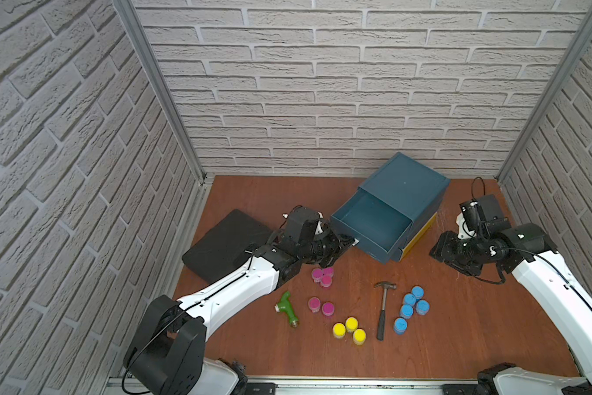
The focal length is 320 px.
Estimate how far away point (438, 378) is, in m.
0.792
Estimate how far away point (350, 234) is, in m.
0.819
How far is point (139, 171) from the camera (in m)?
0.882
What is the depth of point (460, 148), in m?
1.174
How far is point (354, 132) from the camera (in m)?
1.124
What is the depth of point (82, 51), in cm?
67.5
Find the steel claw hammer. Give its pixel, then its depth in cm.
(385, 285), 93.4 cm
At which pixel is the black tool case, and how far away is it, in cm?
(218, 232), 101.3 cm
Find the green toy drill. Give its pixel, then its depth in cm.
(284, 306), 88.8 cm
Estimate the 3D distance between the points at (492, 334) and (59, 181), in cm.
107.9
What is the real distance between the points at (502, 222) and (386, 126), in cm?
61.7
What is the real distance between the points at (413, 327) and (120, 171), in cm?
87.3
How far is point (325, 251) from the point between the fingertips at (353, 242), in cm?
12.0
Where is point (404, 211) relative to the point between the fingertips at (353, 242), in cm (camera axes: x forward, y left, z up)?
1.6, -13.5, 8.2
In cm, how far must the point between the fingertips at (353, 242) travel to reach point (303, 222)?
23.2
